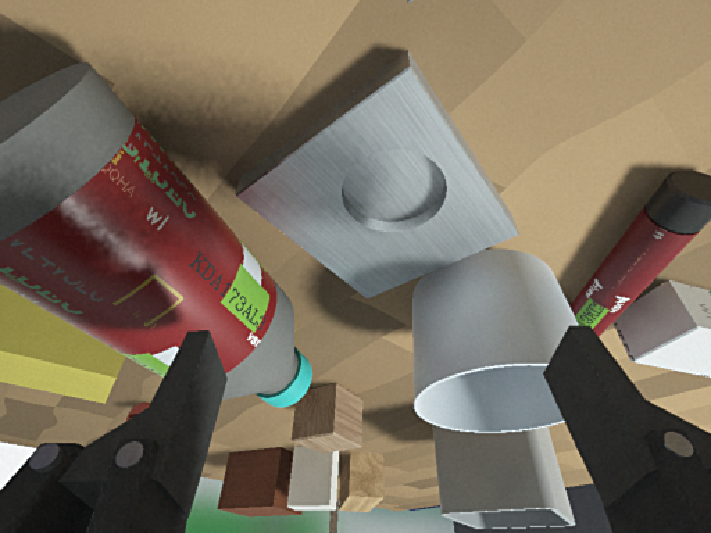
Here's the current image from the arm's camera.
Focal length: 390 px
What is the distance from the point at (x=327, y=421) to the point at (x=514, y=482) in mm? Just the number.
129

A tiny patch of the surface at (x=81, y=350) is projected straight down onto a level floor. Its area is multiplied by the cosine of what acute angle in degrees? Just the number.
90

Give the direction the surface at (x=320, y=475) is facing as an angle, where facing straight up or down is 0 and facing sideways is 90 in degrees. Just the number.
90

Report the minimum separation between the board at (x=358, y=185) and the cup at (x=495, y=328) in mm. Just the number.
8

